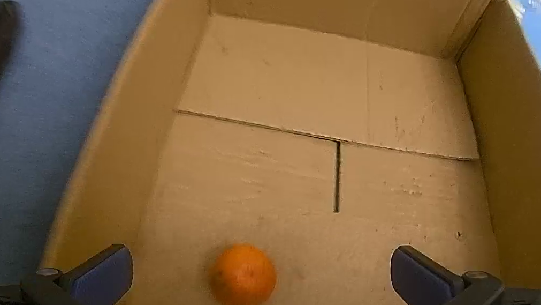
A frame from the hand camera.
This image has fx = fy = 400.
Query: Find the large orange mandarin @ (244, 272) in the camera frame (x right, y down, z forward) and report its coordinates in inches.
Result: (-0.5, 2.7, 8.6)
